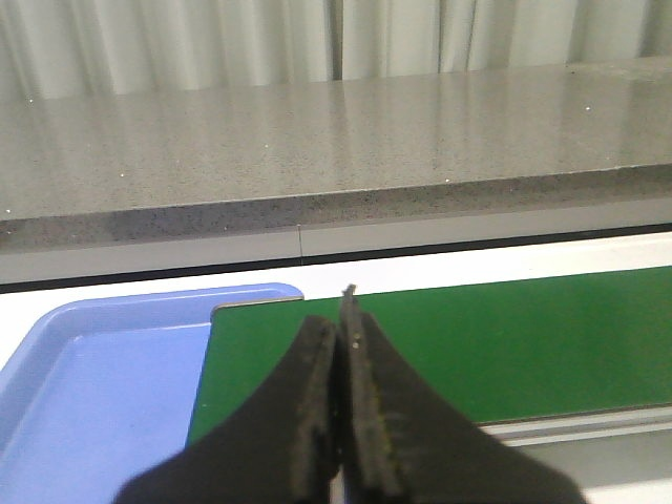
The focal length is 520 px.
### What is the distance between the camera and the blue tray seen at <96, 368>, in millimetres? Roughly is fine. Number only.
472

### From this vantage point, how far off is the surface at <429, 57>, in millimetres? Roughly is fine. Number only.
1140

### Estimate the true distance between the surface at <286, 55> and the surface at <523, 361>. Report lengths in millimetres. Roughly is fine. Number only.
936

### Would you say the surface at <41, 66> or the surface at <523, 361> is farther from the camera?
surface at <41, 66>

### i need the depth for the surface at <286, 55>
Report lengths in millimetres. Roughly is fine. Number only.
1131

